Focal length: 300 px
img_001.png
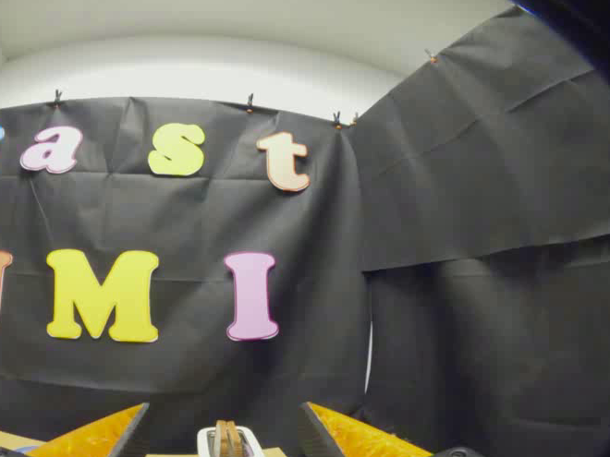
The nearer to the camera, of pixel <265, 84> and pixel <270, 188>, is pixel <270, 188>.
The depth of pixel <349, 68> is 154.6 centimeters.
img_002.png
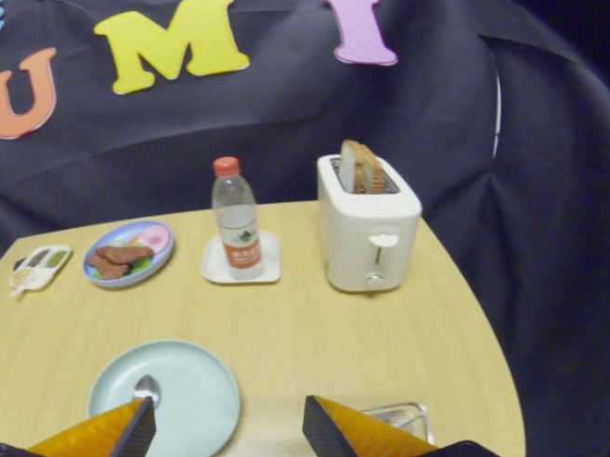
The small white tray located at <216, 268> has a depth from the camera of 50.6 centimeters.
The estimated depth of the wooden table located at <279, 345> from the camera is 37.7 centimeters.
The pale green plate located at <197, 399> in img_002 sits 28.7 centimeters from the camera.
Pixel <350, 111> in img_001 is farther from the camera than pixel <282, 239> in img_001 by 43.6 centimeters.
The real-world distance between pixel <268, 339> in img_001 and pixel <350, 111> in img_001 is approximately 127.0 centimeters.
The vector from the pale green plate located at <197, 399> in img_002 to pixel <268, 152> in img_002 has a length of 64.4 centimeters.
